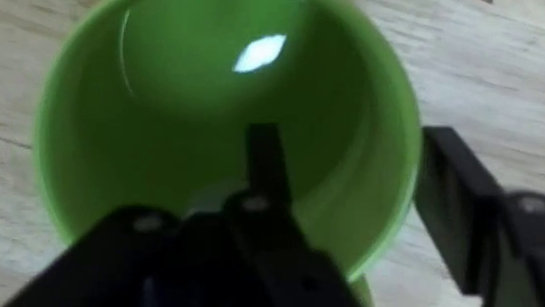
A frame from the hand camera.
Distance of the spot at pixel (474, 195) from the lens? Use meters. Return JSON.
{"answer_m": 0.141}
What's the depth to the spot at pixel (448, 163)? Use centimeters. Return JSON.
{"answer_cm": 15.7}
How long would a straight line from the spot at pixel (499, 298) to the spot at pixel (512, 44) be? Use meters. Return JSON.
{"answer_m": 0.140}
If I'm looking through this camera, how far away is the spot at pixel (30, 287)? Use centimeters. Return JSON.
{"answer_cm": 10.3}
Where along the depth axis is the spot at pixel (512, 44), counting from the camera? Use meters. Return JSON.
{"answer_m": 0.250}
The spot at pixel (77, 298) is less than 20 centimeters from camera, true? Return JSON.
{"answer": true}
